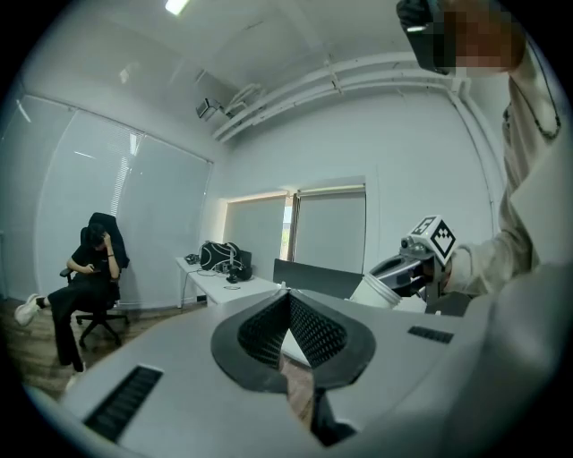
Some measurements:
Compute the depth of the point at (307, 250) in camera coordinates. -> 1.35 meters
Compute the depth of the point at (179, 173) in camera coordinates. -> 1.60 meters
Compute the depth of the point at (218, 181) in camera coordinates. -> 2.15 meters
Compute the depth of the point at (385, 197) in camera coordinates. -> 0.88 meters
Compute the depth of the point at (349, 123) in camera coordinates. -> 1.13 meters
Compute the depth of the point at (319, 110) in camera coordinates. -> 1.37 meters
Tell me the distance between the camera and the point at (312, 115). -> 1.42 meters
Between the point at (349, 123) and the point at (319, 110), what's the distance? -> 0.54 meters
